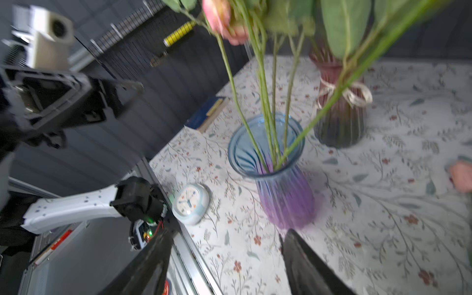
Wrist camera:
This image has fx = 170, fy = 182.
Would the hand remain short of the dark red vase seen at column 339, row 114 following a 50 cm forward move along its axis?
no
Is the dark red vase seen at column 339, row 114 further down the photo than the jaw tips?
no
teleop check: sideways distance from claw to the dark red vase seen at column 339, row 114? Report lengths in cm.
22.3 cm to the right
